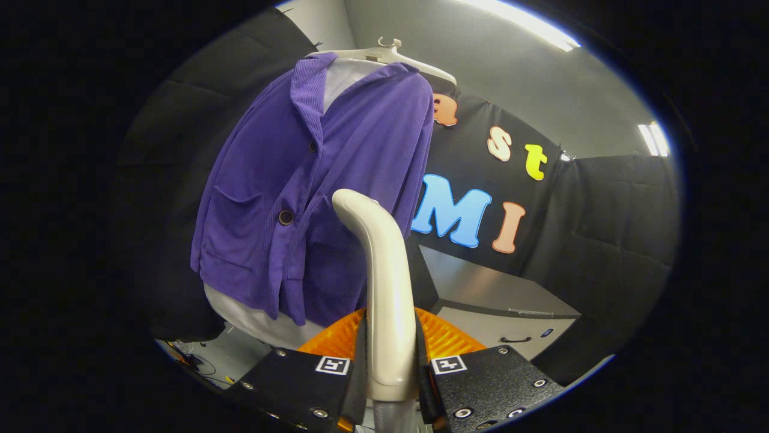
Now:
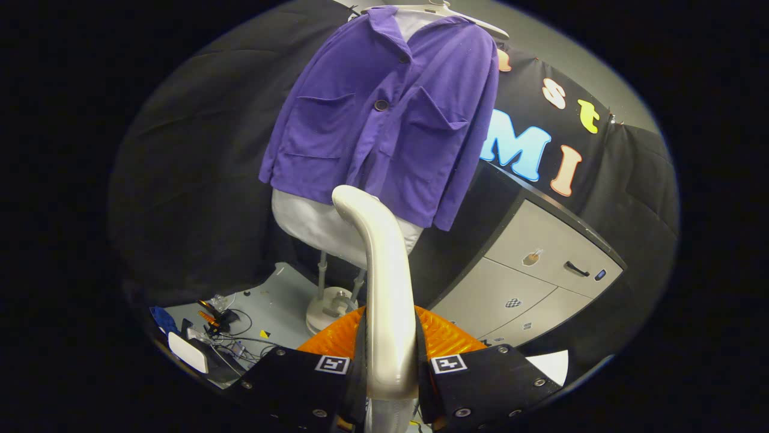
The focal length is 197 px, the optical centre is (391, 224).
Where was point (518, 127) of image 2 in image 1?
[457, 193]
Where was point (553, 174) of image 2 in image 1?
[495, 235]
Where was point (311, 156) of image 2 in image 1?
[229, 261]
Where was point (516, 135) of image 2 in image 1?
[455, 201]
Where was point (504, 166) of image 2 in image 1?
[442, 236]
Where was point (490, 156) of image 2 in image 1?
[427, 228]
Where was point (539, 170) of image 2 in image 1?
[478, 235]
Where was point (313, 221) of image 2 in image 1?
[241, 316]
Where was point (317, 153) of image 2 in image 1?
[234, 259]
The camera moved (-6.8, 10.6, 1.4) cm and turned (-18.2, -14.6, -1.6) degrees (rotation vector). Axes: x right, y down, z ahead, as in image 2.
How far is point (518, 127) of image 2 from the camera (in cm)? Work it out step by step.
In image 1: (457, 193)
Lens distortion: too large to triangulate
Depth ~ 66.3 cm
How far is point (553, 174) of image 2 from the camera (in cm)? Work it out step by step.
In image 1: (495, 235)
Lens distortion: too large to triangulate
Depth ~ 70.4 cm
